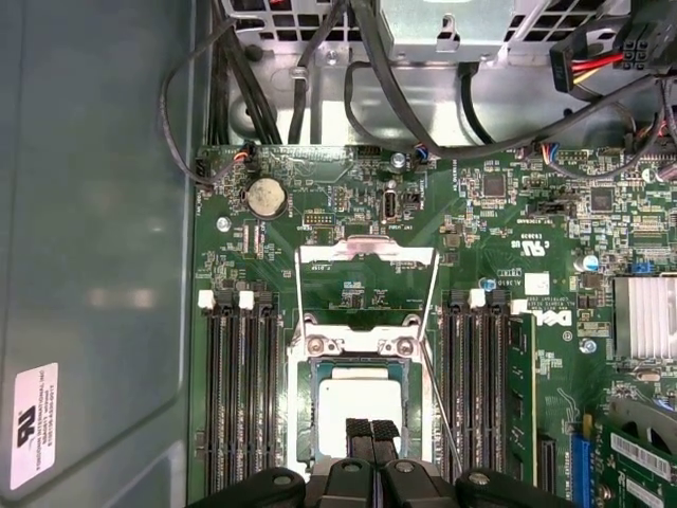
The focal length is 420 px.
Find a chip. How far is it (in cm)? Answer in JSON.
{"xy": [494, 182], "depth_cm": 22.6}
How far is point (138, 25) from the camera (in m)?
0.171
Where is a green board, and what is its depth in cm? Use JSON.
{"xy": [504, 221], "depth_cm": 22.5}
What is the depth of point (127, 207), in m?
0.165
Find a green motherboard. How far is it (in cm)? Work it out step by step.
Location: (523, 249)
Endpoints: (192, 322), (618, 329)
Size in pixels = √((618 - 192)² + (329 - 322)²) = 426 px
True size ≈ 22.6 cm
Distance from the camera = focal length × true size / size in pixels = 420 × 22.6 / 426 = 22.3 cm
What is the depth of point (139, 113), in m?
0.173
